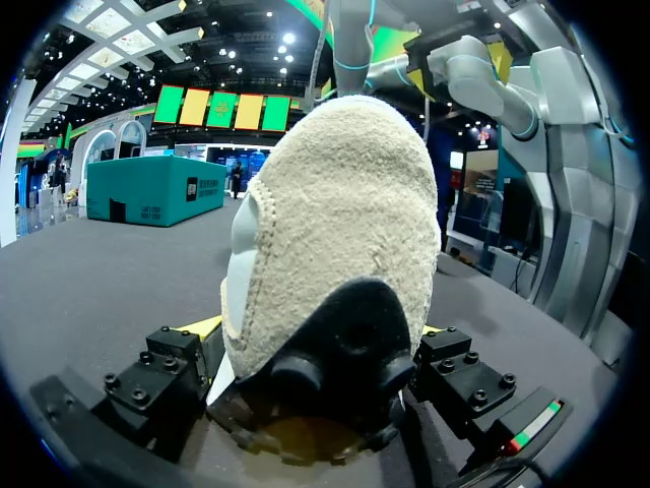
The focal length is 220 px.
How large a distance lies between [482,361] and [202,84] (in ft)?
23.336

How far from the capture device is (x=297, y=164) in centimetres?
5.5

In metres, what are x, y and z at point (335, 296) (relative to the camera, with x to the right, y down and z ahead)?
(0.005, 0.013, 0.051)

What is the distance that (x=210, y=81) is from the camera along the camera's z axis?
4379mm

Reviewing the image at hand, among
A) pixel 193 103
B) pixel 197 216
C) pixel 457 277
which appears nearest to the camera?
pixel 457 277

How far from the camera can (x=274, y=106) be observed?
17.736 feet

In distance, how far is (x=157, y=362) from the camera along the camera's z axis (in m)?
0.051

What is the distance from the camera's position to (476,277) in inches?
11.90

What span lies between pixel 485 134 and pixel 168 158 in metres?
6.351

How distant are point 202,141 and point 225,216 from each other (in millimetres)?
6140

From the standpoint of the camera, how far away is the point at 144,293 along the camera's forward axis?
140 mm

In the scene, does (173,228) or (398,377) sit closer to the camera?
(398,377)

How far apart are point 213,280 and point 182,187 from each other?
30.4cm

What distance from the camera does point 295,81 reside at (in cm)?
523.6

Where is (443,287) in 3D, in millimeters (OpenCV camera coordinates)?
(170, 61, 248)

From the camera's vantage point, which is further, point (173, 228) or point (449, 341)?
point (173, 228)

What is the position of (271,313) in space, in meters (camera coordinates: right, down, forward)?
(-0.012, 0.019, 0.054)

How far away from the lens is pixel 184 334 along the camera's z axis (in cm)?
7.0

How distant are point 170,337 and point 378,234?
3.27 inches

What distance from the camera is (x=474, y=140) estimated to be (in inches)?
161.82

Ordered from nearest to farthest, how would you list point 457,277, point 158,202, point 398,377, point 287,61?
point 398,377, point 457,277, point 158,202, point 287,61

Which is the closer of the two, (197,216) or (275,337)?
(275,337)
